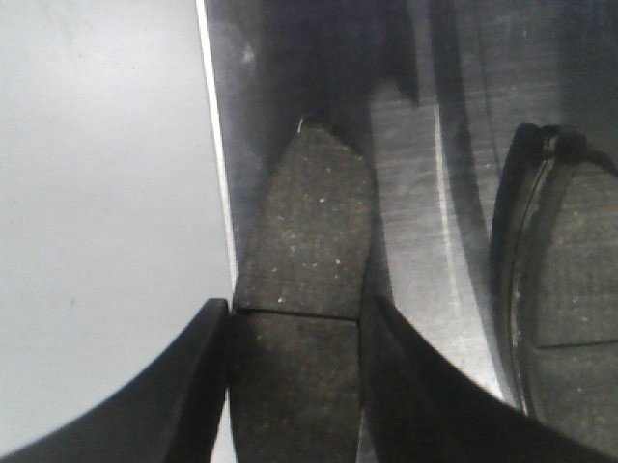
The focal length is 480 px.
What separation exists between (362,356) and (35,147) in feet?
3.11

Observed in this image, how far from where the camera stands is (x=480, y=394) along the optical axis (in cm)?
7.8

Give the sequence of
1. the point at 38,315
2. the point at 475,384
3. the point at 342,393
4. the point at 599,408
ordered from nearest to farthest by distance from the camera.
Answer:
the point at 475,384
the point at 342,393
the point at 599,408
the point at 38,315

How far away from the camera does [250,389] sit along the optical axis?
107 millimetres

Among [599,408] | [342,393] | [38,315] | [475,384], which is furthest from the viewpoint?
[38,315]

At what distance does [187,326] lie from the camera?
9.8 centimetres

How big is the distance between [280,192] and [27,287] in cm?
91.1

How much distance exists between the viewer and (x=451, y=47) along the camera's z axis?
14.8 centimetres

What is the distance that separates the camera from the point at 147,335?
0.88 metres

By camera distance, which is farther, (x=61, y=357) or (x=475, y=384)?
(x=61, y=357)

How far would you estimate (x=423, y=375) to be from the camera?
83mm

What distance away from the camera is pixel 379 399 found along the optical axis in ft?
0.34

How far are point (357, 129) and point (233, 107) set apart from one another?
0.129 feet

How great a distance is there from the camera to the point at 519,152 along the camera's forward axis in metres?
0.15

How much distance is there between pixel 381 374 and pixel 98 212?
0.88 metres

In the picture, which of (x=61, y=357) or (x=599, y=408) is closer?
(x=599, y=408)

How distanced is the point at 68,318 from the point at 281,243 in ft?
2.93

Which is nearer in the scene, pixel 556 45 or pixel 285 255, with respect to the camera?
pixel 285 255

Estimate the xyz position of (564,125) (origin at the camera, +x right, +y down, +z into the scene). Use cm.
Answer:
(8.2, -2.6, 14.8)

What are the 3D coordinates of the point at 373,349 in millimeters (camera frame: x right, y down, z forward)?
(17, 31, 107)

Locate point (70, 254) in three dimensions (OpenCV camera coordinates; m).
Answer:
(-0.420, 0.081, 0.888)

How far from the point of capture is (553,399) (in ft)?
0.47

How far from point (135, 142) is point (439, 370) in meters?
0.89
